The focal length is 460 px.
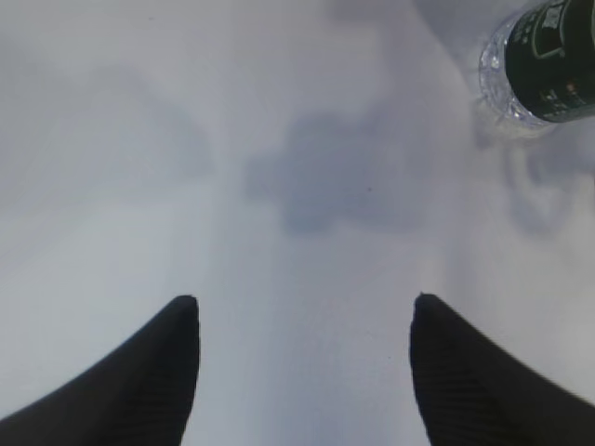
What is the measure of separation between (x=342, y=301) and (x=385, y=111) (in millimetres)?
105

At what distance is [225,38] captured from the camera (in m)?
0.229

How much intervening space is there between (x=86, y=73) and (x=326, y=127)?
11.9cm

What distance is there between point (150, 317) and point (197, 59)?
0.427 feet

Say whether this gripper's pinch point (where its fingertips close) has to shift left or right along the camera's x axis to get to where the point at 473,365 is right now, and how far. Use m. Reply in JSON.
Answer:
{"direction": "right", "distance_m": 0.030}

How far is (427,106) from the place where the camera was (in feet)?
0.822

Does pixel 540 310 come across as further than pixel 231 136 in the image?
Yes

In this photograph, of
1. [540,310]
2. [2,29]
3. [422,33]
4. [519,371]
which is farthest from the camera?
[540,310]

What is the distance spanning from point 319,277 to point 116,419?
7.06 inches

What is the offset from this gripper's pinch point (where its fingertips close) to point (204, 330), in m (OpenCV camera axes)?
(-0.050, 0.030, 0.113)

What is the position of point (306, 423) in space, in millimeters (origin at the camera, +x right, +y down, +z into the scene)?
(4, 115, 245)

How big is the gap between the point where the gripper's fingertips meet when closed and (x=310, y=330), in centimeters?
12.8

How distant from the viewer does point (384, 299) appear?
25.1 centimetres

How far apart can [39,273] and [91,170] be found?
0.054 metres

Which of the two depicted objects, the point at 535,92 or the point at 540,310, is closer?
the point at 535,92

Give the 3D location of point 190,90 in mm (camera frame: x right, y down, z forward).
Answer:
(-53, -58, 227)

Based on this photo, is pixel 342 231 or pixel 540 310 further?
pixel 540 310

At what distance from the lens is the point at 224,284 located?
0.234 metres

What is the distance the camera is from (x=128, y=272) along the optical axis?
0.225 meters

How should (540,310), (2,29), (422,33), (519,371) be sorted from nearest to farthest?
(519,371) < (2,29) < (422,33) < (540,310)

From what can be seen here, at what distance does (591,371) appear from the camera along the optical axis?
278mm

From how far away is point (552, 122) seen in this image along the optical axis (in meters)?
0.232

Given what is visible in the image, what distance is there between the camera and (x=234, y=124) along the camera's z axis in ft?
0.760

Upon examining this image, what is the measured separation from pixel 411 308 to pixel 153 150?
160 millimetres

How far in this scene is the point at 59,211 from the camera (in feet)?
0.715

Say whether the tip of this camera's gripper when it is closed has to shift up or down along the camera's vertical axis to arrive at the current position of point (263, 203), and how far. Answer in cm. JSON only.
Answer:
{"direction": "up", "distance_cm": 3.4}

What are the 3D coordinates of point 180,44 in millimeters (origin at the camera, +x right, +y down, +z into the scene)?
(-57, -80, 225)
